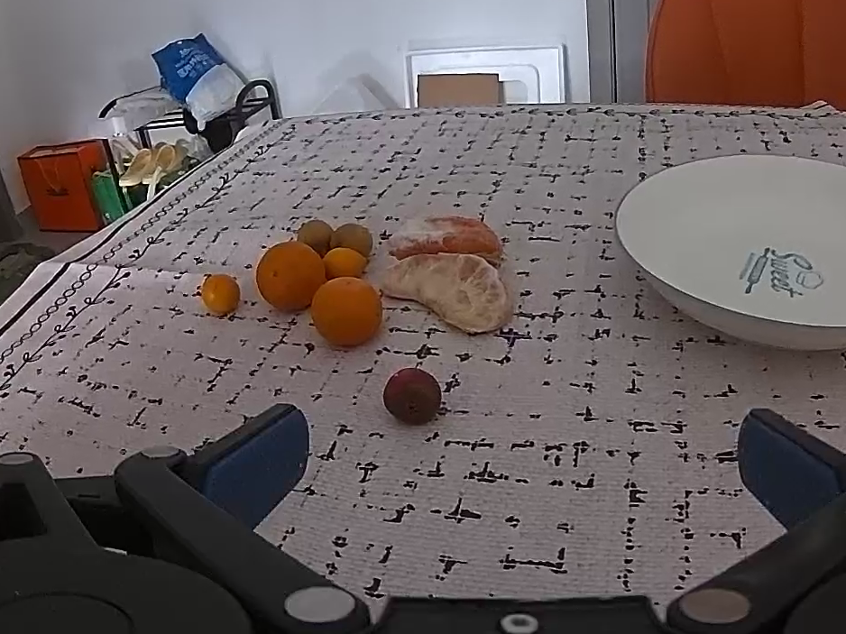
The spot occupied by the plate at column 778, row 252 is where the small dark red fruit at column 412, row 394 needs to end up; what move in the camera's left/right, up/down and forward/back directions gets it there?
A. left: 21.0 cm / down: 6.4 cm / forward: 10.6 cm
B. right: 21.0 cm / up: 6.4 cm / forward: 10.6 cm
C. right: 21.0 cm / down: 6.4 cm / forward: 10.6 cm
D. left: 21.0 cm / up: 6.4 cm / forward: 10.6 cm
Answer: B
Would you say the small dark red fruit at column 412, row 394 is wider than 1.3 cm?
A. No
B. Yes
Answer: B
